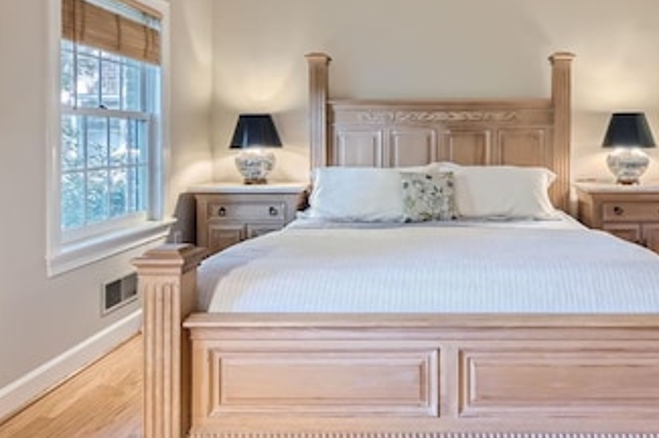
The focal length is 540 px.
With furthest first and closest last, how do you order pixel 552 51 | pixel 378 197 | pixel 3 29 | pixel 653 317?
pixel 552 51
pixel 378 197
pixel 3 29
pixel 653 317

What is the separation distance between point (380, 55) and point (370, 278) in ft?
8.56

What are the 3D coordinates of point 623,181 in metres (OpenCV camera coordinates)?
(2.17, -0.26, 3.68)

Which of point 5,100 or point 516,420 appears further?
point 5,100

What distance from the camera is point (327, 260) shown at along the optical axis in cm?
208

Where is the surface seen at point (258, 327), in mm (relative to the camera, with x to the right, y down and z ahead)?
(-211, 343, 1963)

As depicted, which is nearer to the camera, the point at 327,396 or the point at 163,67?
the point at 327,396

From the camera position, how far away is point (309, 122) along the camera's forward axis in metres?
4.27

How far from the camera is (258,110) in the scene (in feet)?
14.5

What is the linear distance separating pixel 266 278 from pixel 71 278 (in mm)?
1426

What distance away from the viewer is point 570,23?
149 inches

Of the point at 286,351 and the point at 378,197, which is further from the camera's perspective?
the point at 378,197

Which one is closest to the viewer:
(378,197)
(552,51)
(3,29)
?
(3,29)

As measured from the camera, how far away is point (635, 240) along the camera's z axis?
3476mm

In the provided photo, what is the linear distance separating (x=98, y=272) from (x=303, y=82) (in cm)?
196

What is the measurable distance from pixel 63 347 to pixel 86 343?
0.50 ft

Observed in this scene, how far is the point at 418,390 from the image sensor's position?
1.90m

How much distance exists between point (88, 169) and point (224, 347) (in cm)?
169

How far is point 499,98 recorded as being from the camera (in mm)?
3925

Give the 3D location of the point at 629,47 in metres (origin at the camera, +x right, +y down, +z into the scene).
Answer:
(2.33, -1.32, 3.73)

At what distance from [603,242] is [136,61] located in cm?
290

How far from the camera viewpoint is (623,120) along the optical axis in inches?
141

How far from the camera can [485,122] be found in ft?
12.7
